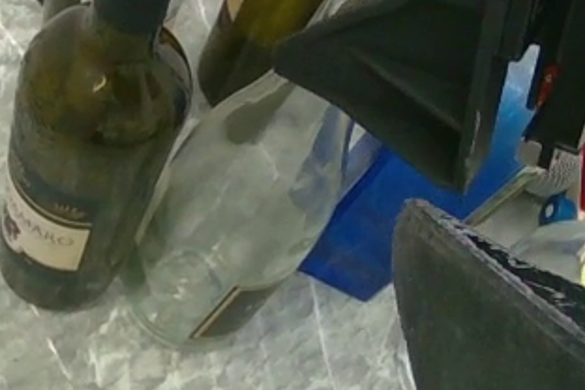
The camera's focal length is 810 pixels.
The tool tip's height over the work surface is 33 cm.
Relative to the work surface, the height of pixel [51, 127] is 19 cm.
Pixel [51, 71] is 20 cm above the work surface.
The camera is 46 cm above the work surface.
